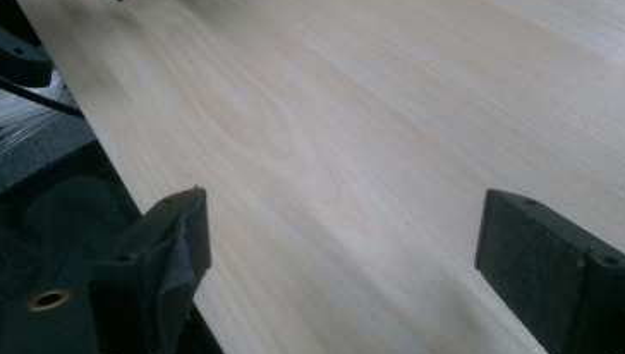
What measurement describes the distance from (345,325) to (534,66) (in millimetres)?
135

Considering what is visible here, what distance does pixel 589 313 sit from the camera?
0.215ft

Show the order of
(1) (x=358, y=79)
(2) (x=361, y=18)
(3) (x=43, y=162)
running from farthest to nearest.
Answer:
(3) (x=43, y=162) > (2) (x=361, y=18) > (1) (x=358, y=79)

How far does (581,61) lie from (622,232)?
0.08 metres

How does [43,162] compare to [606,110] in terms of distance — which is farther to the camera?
[43,162]

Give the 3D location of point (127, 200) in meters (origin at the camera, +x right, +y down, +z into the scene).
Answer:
(-0.133, 0.017, 0.266)

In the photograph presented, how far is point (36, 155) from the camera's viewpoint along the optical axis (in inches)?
42.70

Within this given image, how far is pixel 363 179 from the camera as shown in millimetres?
147

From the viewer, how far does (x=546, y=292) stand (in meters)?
0.07

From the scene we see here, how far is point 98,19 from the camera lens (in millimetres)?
233

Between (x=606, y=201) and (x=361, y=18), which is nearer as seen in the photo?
(x=606, y=201)

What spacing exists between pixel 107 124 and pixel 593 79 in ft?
0.72

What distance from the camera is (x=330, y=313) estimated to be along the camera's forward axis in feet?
0.40

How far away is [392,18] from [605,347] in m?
0.17

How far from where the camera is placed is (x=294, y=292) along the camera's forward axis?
128mm

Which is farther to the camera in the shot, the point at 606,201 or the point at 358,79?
the point at 358,79

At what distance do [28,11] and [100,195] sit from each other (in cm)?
13.3

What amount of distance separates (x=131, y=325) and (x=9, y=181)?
1.29 meters

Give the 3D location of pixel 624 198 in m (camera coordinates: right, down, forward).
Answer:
(0.106, 0.007, 0.127)

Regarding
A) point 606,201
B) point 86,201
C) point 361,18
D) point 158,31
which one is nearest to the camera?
point 606,201

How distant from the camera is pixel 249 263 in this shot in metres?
0.14

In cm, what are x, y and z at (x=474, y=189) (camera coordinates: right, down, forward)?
(5.9, 0.5, 13.7)

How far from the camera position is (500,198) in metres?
0.09
